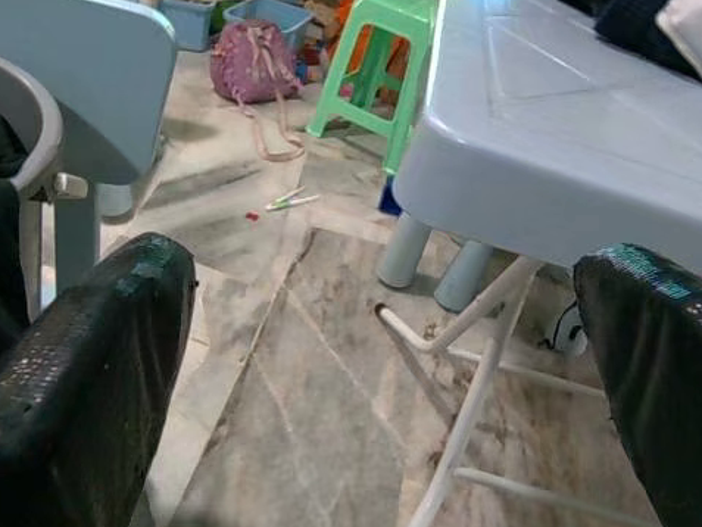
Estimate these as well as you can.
### How far does pixel (415, 293) lie from the point of view of this shot? Use a full sentence.
The image puts pixel (415, 293) at a depth of 1304 millimetres.

### I want to know how far pixel (164, 299) is from the camera. Use a full sentence.
Pixel (164, 299) has a depth from the camera of 85 millimetres.

### Can you tell if pixel (498, 501) is closer to the camera than pixel (305, 189)? True or false?
true

### closer one? pixel (386, 421) / pixel (676, 127)
Use a full sentence.
Measured from the camera, the closer of pixel (386, 421) and pixel (676, 127) is pixel (676, 127).

### Please compute the straight-line distance between pixel (498, 501) and pixel (164, 299). Use a full sentence.
Pixel (164, 299) lies at a distance from pixel (498, 501) of about 999 millimetres.

### I want to know how far pixel (521, 33) is from the camera. Use a full sentence.
The estimated depth of pixel (521, 33) from the camera is 373 millimetres.

